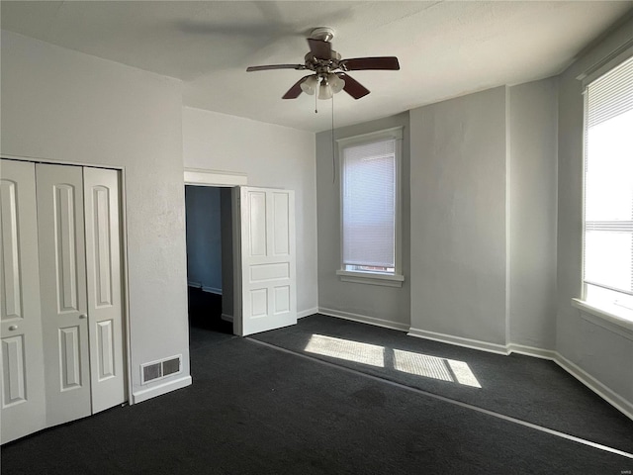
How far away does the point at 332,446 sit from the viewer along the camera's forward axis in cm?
243

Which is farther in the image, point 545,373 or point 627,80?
point 545,373

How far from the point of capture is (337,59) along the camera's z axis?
2.55 meters

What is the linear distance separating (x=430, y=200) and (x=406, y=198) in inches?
17.3

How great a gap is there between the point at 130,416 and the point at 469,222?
3.93 m

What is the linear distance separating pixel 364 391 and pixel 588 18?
341cm

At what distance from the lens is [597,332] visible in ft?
9.99

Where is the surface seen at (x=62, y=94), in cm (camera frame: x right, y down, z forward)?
(-195, -110, 273)

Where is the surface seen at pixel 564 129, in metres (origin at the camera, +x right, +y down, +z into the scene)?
(2.47, -1.08, 3.55)

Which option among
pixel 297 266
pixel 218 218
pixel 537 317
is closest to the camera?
pixel 537 317

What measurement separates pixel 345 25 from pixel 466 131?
2.24 meters

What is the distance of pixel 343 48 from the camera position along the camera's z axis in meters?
2.94

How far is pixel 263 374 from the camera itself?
142 inches

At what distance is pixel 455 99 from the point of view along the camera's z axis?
4250 mm

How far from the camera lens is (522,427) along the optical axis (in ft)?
8.57

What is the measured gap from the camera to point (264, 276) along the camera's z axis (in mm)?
5078

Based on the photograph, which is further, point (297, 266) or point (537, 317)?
point (297, 266)

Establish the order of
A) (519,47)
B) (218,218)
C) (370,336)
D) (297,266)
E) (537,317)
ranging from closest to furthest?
(519,47)
(537,317)
(370,336)
(297,266)
(218,218)

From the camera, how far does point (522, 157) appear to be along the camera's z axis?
12.8ft

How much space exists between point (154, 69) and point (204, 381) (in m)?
2.95

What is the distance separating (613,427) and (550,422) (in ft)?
1.34

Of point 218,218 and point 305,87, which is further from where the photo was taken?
point 218,218

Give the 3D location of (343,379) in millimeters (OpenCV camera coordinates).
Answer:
(266, 1387, 3475)
